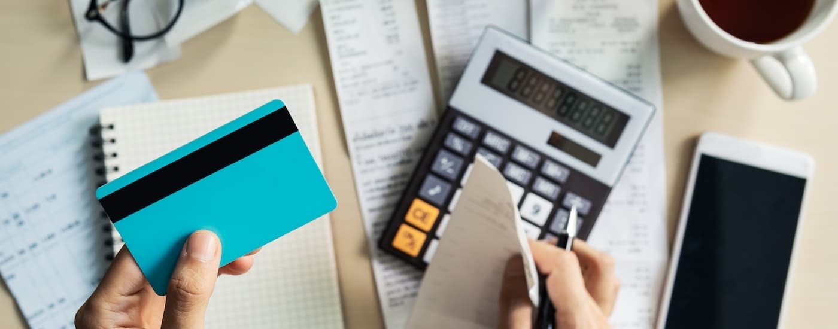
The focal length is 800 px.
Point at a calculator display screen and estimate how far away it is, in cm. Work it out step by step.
Pixel: (555, 100)
Edge pixels: (489, 66), (622, 131)
Size in pixels = sqrt((622 - 489)^2 + (131 - 66)^2) = 148 px
Actual size ≈ 8.2 cm
Distance = focal length * actual size / size in pixels = 800 * 8.2 / 148 = 44.3 cm
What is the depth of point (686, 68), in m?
0.47
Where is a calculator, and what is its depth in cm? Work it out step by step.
Pixel: (522, 142)
Edge pixels: (379, 243), (622, 90)
Size in pixels = sqrt((622 - 379)^2 + (243 - 90)^2) = 287 px
Actual size ≈ 16.0 cm
Distance = focal length * actual size / size in pixels = 800 * 16.0 / 287 = 44.6 cm
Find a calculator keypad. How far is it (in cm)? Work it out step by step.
Pixel: (512, 161)
Edge pixels: (396, 207), (604, 185)
Size in pixels = sqrt((604 - 396)^2 + (207 - 185)^2) = 209 px
Actual size ≈ 11.6 cm
Distance = focal length * actual size / size in pixels = 800 * 11.6 / 209 = 44.4 cm
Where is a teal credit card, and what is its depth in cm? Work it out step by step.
Pixel: (219, 192)
Edge pixels: (117, 230), (312, 157)
Size in pixels = sqrt((312 - 117)^2 + (230 - 157)^2) = 208 px
Actual size ≈ 9.2 cm
Distance = focal length * actual size / size in pixels = 800 * 9.2 / 208 = 35.4 cm
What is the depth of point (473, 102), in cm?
45.0
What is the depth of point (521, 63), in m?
0.45
